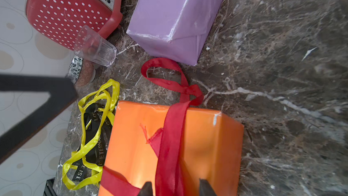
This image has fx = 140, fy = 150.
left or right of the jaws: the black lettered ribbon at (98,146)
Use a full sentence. Relative to the gripper, the black lettered ribbon at (98,146) is on the left.
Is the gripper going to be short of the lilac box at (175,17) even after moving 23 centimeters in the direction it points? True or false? false
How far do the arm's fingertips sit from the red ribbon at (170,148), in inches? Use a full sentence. The distance from the fingertips to the red ribbon at (170,148) is 1.1 inches.
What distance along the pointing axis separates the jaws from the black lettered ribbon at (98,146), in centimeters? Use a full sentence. Depth-wise, along the approach, the black lettered ribbon at (98,146) lies in front of the fingers by 22.3 centimeters.
